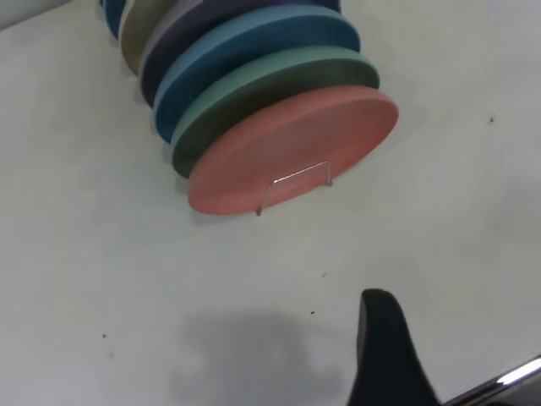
<question>Does the point at column 123, row 365 fall at a range of less than 100 centimeters from the camera? True or false?</question>
<answer>true</answer>
<question>depth of the point at column 478, row 191</question>
<answer>The camera is 56.6 centimeters from the point at column 478, row 191.</answer>
<question>In this picture, how far from the camera is the point at column 467, row 140?</question>
<answer>About 57.5 centimeters.</answer>
<question>How far is the point at column 95, row 376 from the point at column 30, row 364?</question>
<answer>About 6.6 centimeters apart.</answer>
<question>Between the point at column 467, row 140 and the point at column 486, row 309, how far is it?</question>
<answer>I'd say 18.3 centimeters.</answer>
<question>the depth at the point at column 486, row 309?</question>
<answer>54.5 centimeters from the camera.</answer>
<question>Tell me if the point at column 30, row 364 is nearer to the camera than 30 centimeters. True or false?</question>
<answer>false</answer>
